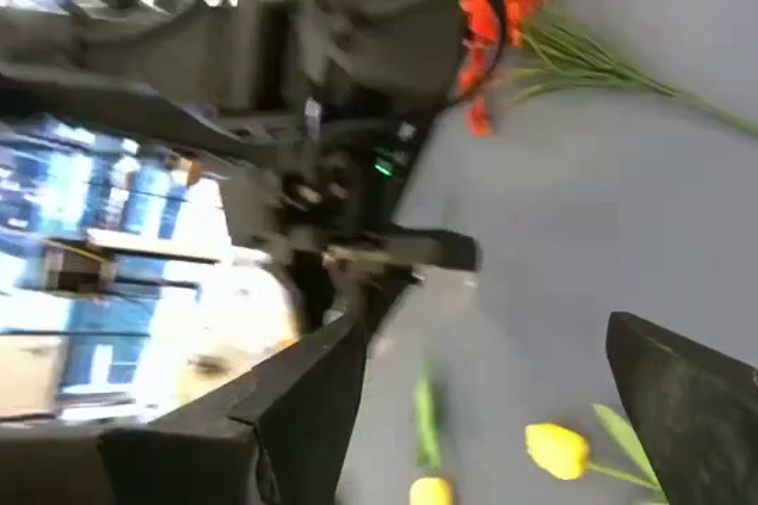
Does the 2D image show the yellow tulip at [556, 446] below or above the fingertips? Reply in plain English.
In the 2D image, the yellow tulip at [556, 446] is below the fingertips.

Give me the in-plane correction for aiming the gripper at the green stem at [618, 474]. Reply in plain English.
Relative to where the gripper currently aims, the green stem at [618, 474] lies 4.3 inches to the right and 7.4 inches down.

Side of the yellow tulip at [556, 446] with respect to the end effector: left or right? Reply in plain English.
Relative to my fingers, the yellow tulip at [556, 446] is on my right.

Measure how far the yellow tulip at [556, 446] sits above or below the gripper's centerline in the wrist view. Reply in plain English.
To bring the jaws onto the yellow tulip at [556, 446] vertically in the wrist view, the gripper should travel 7.1 inches down.

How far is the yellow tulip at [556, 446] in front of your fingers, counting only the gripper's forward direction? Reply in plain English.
Along the tool axis, the yellow tulip at [556, 446] sits beyond the tool tip by 6.3 inches.

